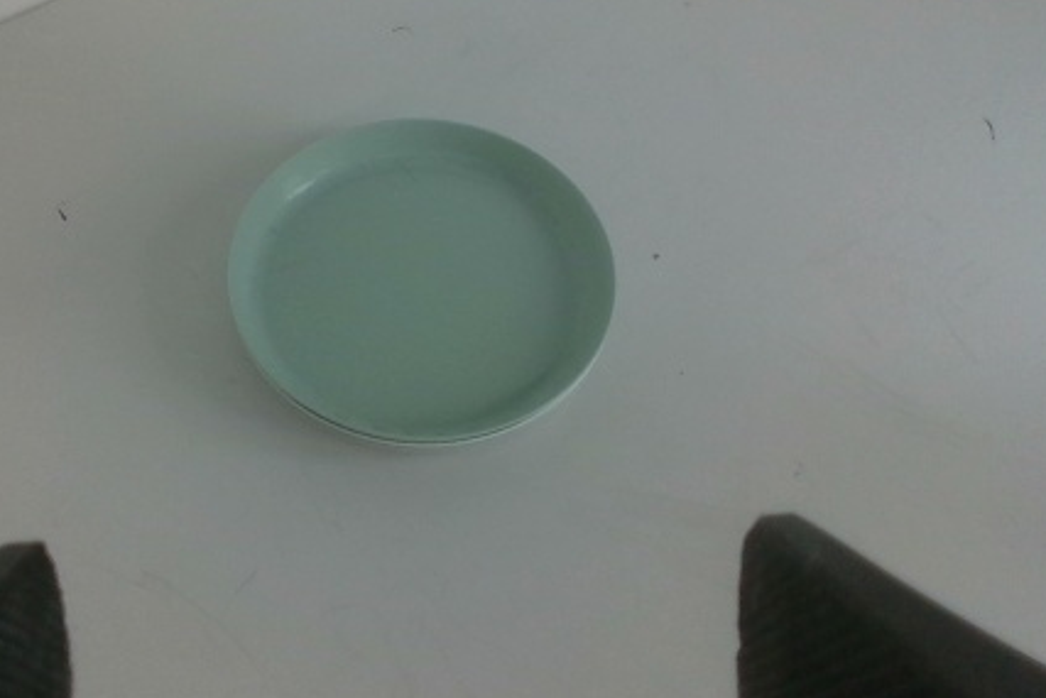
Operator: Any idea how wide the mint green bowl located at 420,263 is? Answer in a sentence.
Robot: Edge to edge, the mint green bowl located at 420,263 spans 18.6cm.
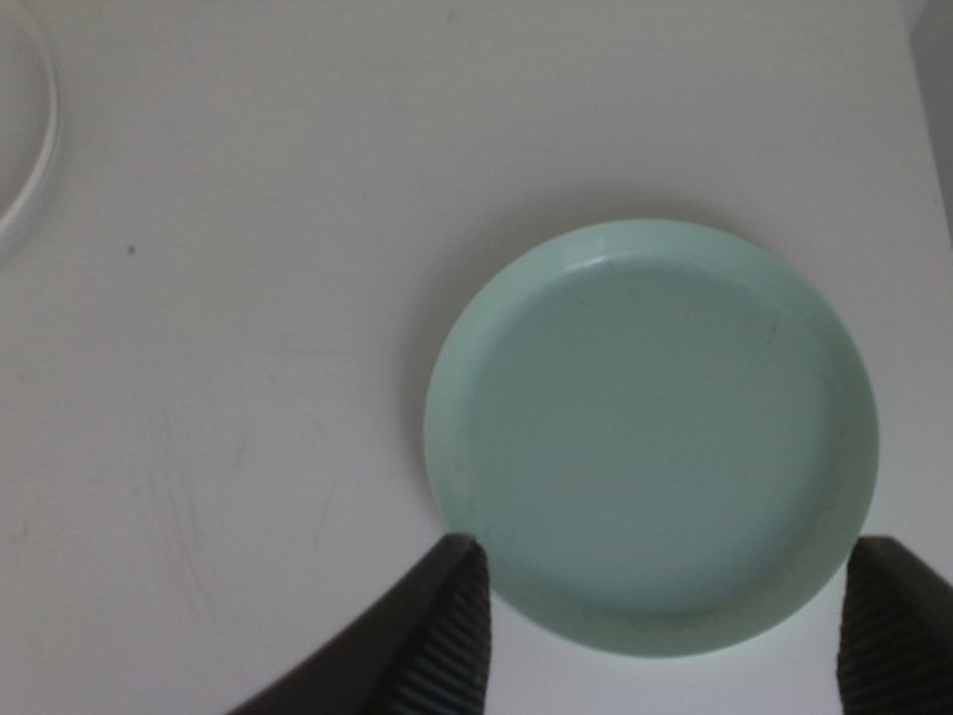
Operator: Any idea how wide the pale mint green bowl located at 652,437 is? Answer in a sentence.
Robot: Edge to edge, the pale mint green bowl located at 652,437 spans 18.4cm.
